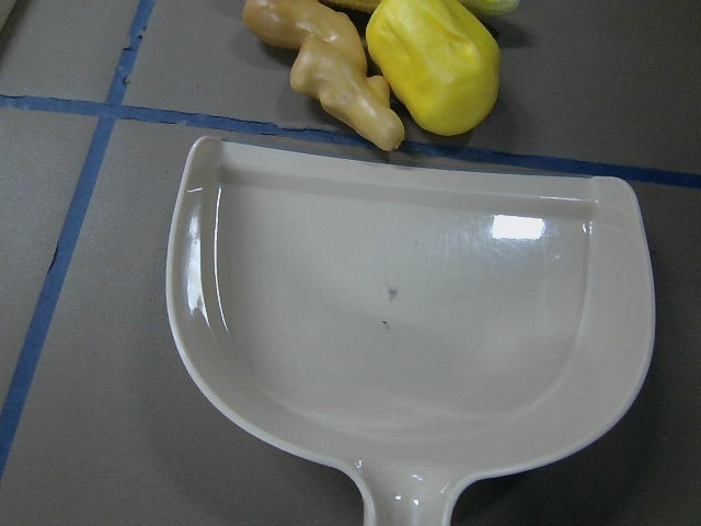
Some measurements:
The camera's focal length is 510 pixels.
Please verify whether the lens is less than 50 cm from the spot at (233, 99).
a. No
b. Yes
b.
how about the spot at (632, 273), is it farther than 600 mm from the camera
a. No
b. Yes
a.
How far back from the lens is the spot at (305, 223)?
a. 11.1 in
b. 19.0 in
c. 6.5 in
a.
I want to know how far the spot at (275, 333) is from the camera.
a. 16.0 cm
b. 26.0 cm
b.
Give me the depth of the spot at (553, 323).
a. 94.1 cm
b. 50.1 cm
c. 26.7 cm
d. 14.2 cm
c.
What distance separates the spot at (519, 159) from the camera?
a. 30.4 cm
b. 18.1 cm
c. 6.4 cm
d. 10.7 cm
a.
